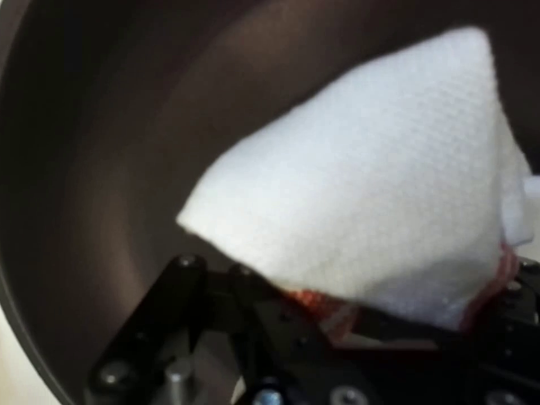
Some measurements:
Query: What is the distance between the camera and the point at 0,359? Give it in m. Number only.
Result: 0.296
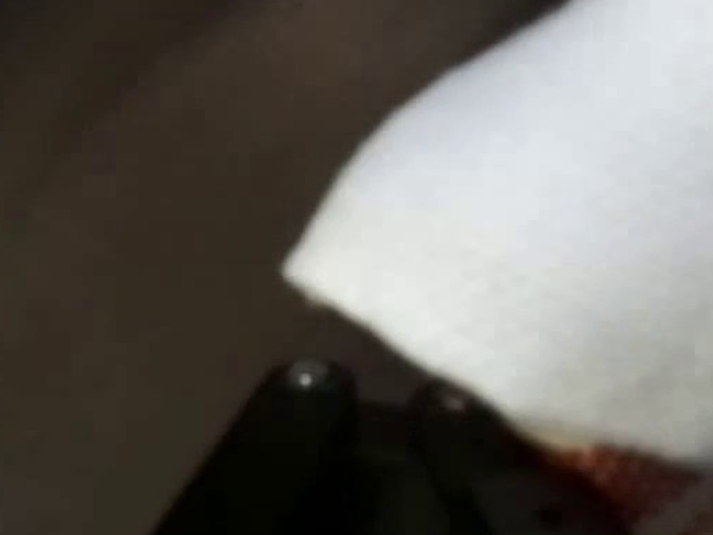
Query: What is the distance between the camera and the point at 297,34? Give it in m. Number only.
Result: 0.169
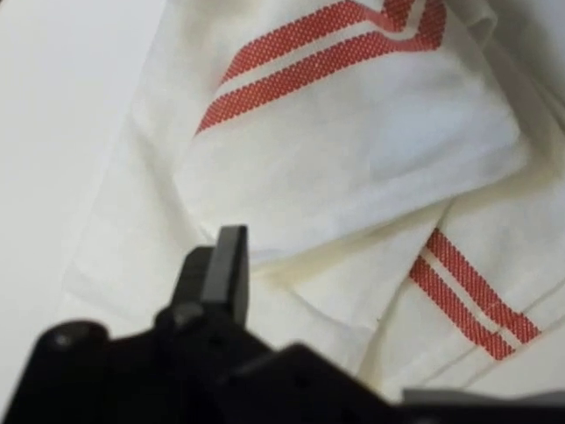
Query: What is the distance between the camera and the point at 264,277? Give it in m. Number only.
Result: 0.295
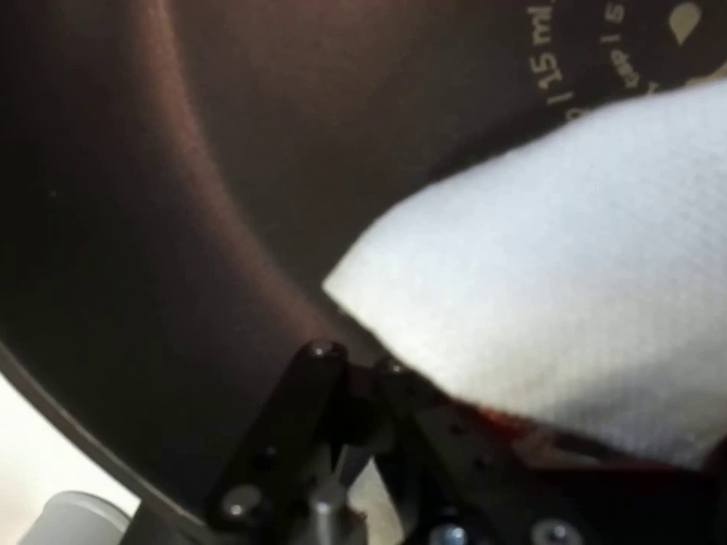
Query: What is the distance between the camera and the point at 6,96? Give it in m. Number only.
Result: 0.148
